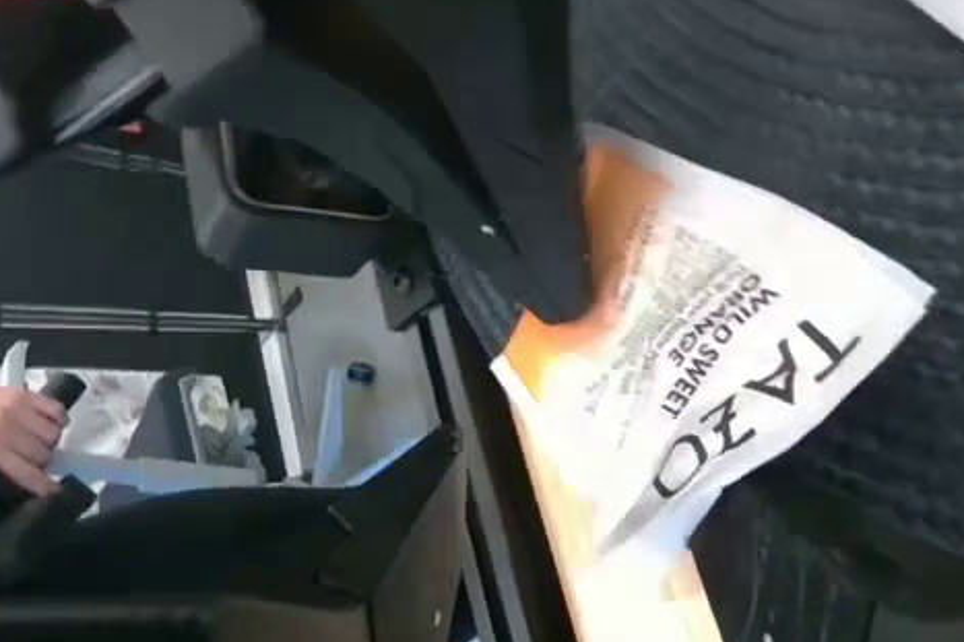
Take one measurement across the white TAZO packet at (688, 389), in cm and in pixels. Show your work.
True size ≈ 7.3 cm
Edge pixels: (624, 549), (768, 192)
Size in the image = √((768 − 624)² + (549 − 192)²) = 385 px
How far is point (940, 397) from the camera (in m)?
0.10
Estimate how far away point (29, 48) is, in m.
0.11
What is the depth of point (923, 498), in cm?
9.8
